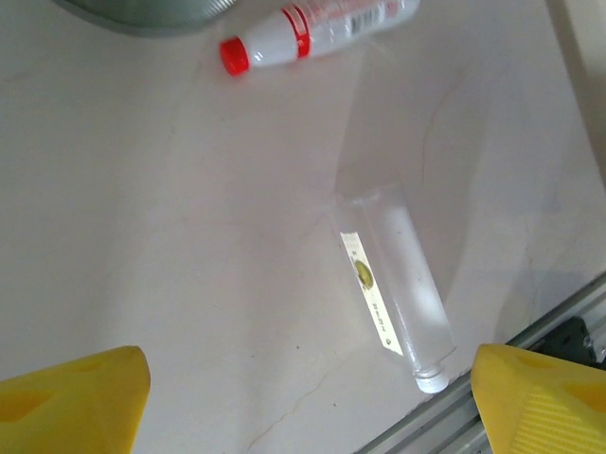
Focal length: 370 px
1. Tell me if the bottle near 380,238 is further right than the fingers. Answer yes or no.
yes
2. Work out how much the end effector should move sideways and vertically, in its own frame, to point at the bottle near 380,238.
right 6.6 cm, then down 8.5 cm
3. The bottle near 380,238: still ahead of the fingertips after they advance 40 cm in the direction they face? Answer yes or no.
no
